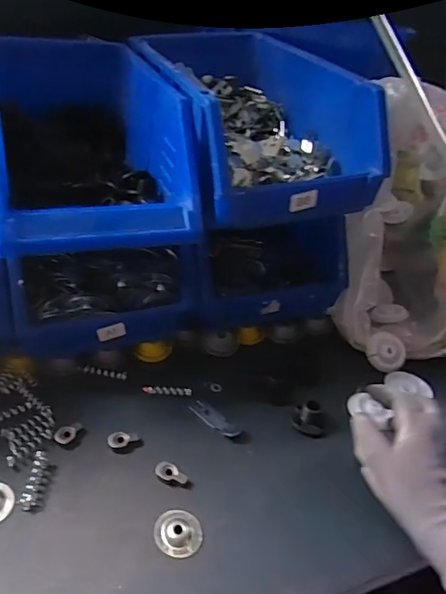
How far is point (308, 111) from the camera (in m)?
0.53
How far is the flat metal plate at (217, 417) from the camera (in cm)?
49.9
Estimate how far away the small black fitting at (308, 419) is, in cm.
49.7
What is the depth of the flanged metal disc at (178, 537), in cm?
40.0
